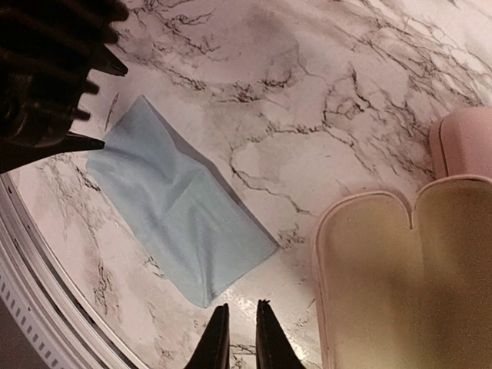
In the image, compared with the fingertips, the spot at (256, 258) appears higher.
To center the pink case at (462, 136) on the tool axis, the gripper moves 11.6cm to the right and 6.4cm up.
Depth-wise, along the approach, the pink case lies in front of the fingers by 4.2cm.
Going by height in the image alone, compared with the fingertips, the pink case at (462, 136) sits higher.
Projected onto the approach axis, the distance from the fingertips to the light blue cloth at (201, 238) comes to 6.5cm.
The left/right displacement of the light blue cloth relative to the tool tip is 2.4cm to the left.
